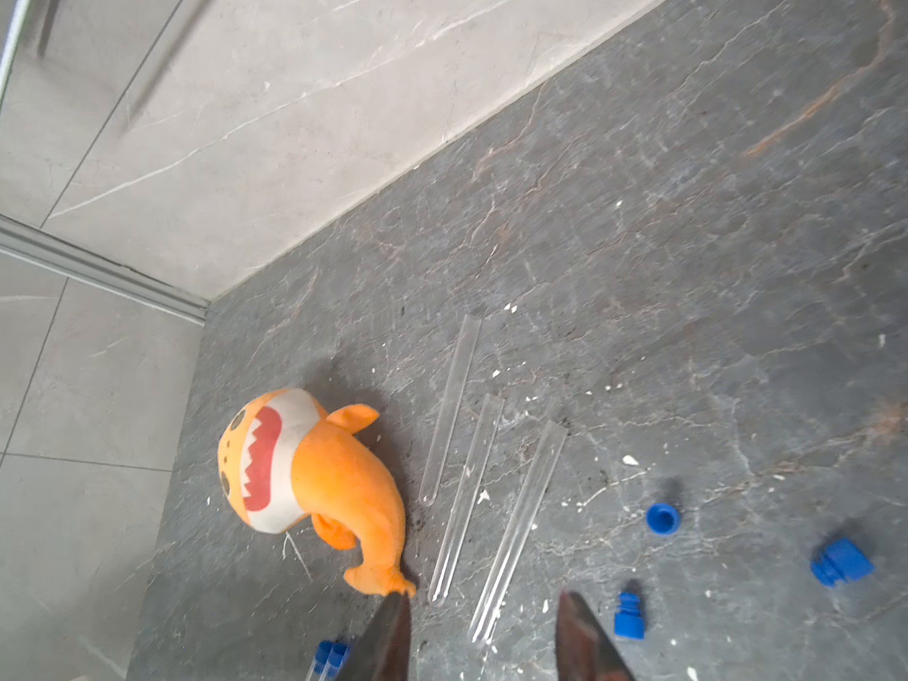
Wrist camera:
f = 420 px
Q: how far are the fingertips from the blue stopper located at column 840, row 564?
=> 18 centimeters
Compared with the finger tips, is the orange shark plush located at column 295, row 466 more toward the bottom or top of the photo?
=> top
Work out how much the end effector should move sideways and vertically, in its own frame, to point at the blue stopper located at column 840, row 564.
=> 15 centimeters right, 6 centimeters down
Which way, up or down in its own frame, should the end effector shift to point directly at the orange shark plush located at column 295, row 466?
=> down
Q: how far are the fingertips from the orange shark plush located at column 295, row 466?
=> 29 centimeters
